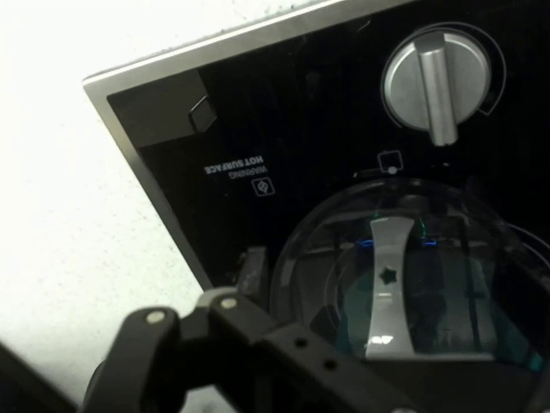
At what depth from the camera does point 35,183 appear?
27.1 cm

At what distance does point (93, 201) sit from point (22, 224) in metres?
0.067

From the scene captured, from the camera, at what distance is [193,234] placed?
0.848 ft

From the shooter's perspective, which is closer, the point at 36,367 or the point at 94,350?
the point at 94,350

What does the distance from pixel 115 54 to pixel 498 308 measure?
20.5 cm

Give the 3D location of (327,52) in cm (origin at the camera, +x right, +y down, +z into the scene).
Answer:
(2.3, -6.5, 17.7)

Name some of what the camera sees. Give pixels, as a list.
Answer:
- lid (445, 286)

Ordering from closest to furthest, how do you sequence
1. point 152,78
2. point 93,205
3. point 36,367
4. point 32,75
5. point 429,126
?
point 429,126, point 152,78, point 32,75, point 93,205, point 36,367

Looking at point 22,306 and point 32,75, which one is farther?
point 22,306

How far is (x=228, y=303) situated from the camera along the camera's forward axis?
0.378 feet

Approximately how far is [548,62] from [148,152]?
0.191 m

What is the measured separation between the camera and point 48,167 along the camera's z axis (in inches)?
10.28

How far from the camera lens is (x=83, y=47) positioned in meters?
0.209

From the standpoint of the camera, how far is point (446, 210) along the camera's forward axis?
18.6cm

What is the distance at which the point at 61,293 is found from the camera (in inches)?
13.15

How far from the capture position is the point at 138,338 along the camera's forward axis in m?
0.101

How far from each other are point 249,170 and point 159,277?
0.122m

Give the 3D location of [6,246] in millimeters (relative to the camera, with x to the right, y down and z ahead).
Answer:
(-193, 29, 315)
